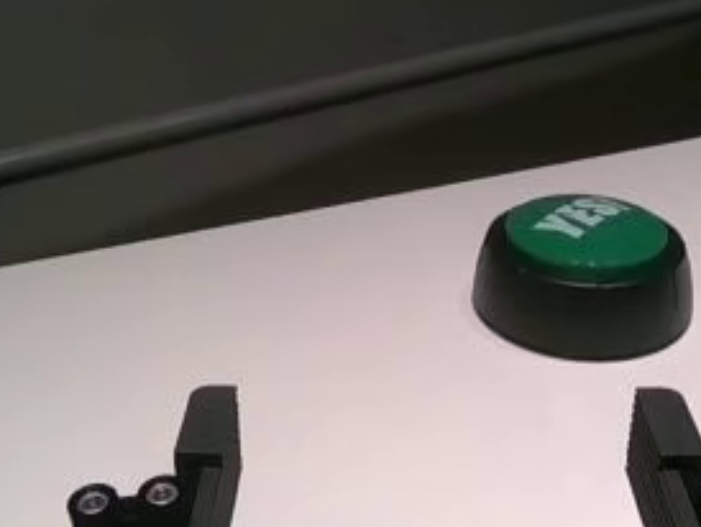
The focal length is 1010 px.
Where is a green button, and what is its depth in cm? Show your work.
Pixel: (571, 236)
Opposite edges: (510, 237), (669, 237)
Span in the image = 669 − 510 = 159 px
Real span ≈ 6.2 cm
Depth = focal length × real span ÷ span in the image = 1010 × 6.2 ÷ 159 = 39.4 cm
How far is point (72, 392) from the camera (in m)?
0.361
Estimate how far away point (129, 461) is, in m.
0.325
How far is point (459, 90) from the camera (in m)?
1.035
